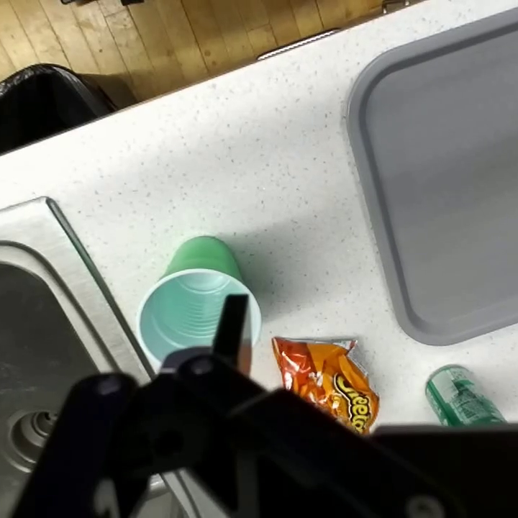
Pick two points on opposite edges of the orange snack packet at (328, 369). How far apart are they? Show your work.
True size ≈ 11.7 cm
Endpoints: (276, 337), (377, 399)
Size in pixels = √((377 - 276)² + (399 - 337)²) = 119 px
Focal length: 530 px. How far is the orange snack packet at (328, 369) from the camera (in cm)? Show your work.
Depth = focal length · true size / size in pixels = 530 · 11.7 / 119 = 52.1 cm
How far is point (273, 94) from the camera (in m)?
0.451
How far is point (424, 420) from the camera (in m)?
0.610
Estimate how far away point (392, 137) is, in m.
0.476
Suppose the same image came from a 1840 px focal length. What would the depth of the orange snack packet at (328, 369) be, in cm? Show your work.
Depth = focal length · true size / size in pixels = 1840 · 11.7 / 119 = 180.9 cm
